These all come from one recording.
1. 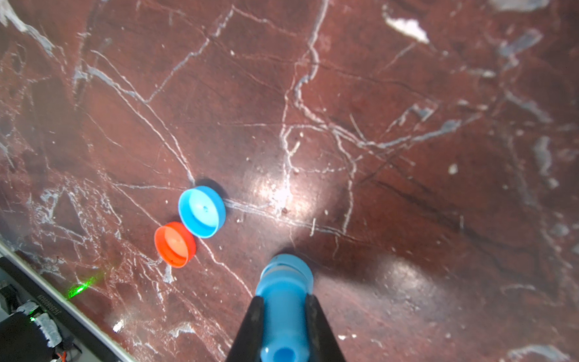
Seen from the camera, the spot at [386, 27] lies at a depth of 3.0 inches.
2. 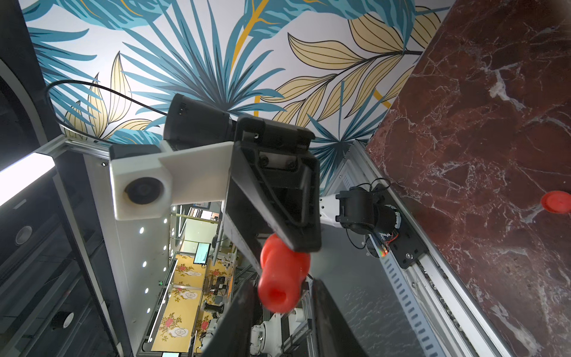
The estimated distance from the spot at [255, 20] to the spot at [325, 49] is 7.8 inches.
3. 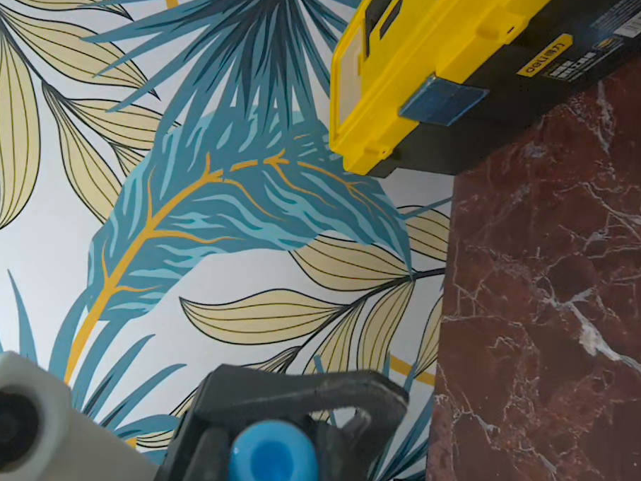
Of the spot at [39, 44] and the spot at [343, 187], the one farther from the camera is the spot at [343, 187].
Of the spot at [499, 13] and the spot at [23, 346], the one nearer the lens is the spot at [499, 13].
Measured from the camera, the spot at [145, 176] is 23.3 inches away.
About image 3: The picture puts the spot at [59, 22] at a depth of 21.4 inches.
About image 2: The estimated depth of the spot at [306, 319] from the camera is 30.7 inches.
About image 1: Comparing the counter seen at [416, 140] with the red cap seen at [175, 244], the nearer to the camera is the counter.
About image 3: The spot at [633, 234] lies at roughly 16.3 inches from the camera.
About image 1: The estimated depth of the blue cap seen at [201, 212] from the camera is 4.9 inches.
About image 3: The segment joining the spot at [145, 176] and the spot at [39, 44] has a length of 7.9 inches.
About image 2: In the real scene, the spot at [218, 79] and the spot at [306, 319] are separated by 33.6 inches, point to point.
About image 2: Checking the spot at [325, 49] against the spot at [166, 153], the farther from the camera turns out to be the spot at [325, 49].
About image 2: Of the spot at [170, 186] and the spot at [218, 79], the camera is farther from the spot at [218, 79].
